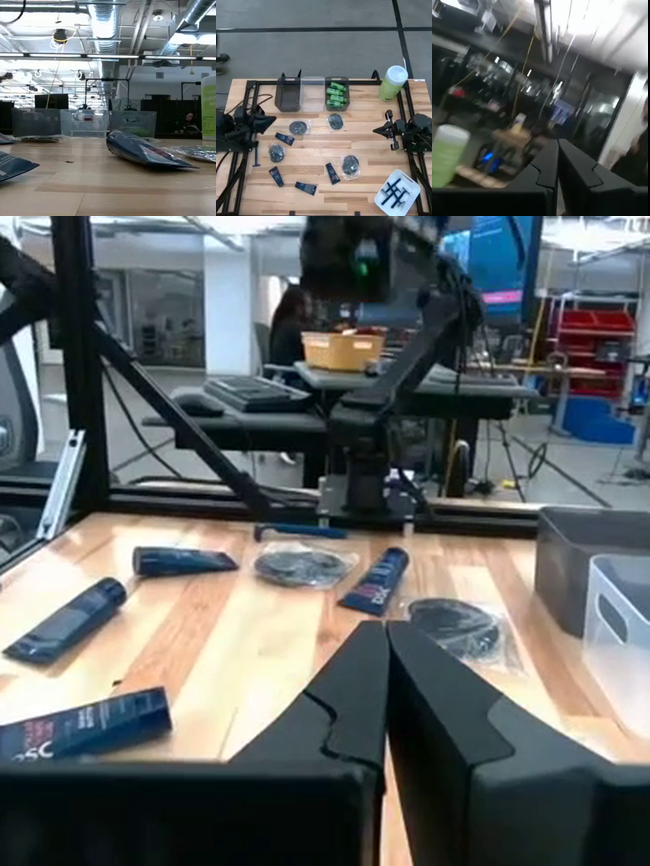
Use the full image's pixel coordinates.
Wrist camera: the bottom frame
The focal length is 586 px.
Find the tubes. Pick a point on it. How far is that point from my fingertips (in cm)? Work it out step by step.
Where the fingertips would meet: at (386, 644), depth: about 10.9 cm
Tubes: at (69, 621), depth: about 46.3 cm
Ahead = object depth - fingertip depth = 46.3 - 10.9 = 35.4 cm
Right of the fingertips: about -21.7 cm
Down from the fingertips: about 4.2 cm
Distance = sqrt(ahead^2 + right^2 + down^2) = sqrt(35.4^2 + (-21.7)^2 + 4.2^2) = 41.7 cm
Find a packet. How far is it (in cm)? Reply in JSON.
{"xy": [454, 623], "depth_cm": 52.1}
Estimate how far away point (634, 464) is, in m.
4.359
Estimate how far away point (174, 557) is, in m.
0.599
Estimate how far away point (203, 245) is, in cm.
405.9
